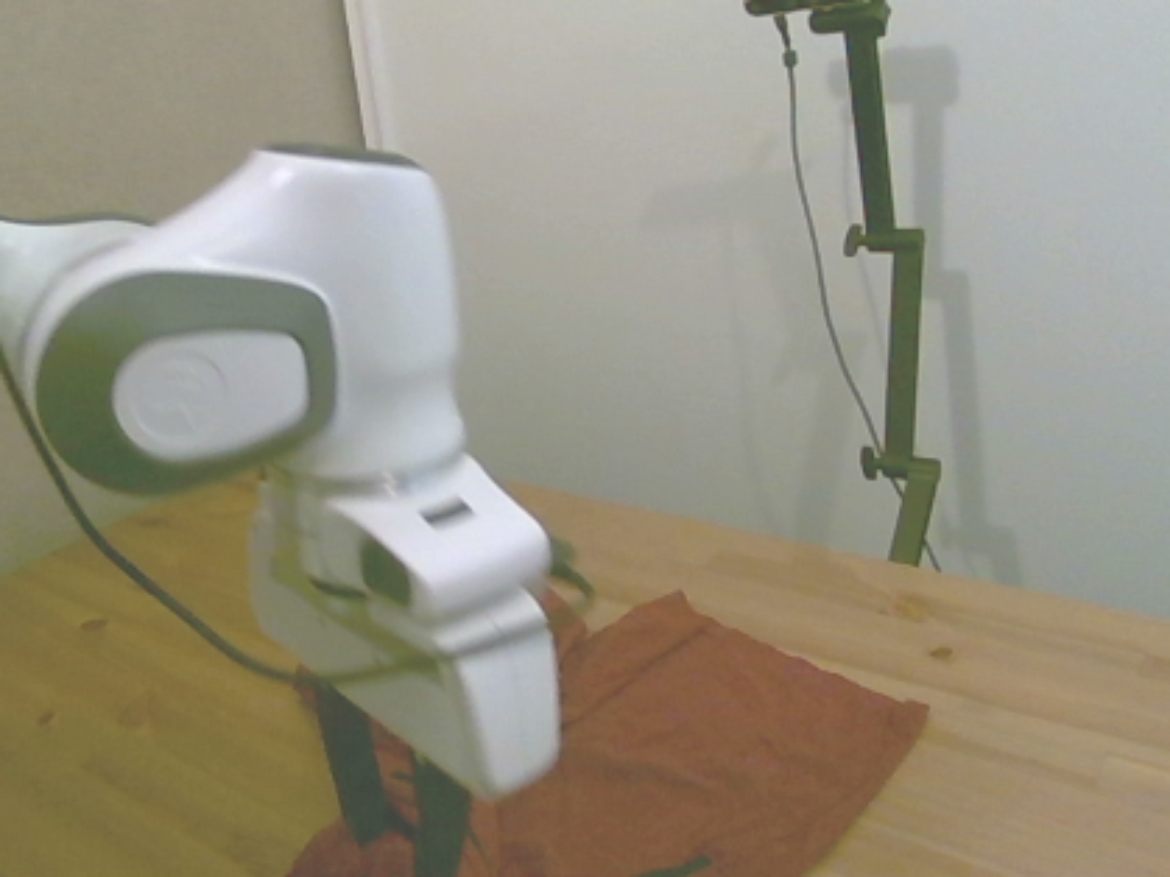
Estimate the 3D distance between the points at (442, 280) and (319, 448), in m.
0.082
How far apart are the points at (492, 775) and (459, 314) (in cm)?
18.0
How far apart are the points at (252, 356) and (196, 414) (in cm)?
2.8
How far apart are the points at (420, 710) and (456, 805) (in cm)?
6.3
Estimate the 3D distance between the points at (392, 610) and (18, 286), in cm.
21.1
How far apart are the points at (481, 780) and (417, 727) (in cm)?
4.2
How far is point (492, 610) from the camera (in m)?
0.417
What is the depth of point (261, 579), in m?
0.556
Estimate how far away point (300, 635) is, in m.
0.533
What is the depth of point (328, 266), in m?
0.413
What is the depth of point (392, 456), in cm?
43.8
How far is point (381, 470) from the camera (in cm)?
43.7
